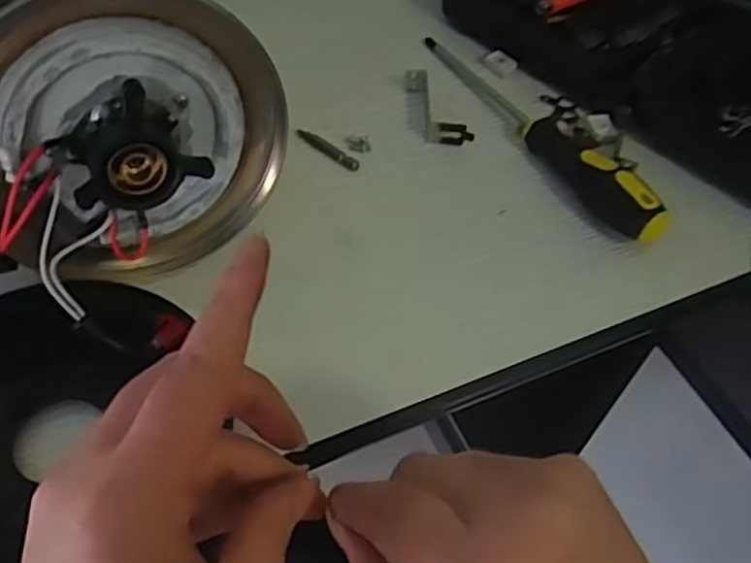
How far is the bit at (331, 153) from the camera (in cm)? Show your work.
Endpoints: (296, 129), (358, 169)
True span: about 4.5 cm
Span in pixels = sqrt((358 - 296)^2 + (169 - 129)^2) = 74 px
Focal length: about 690 px
Depth = focal length * true span / span in pixels = 690 * 4.5 / 74 = 42.0 cm
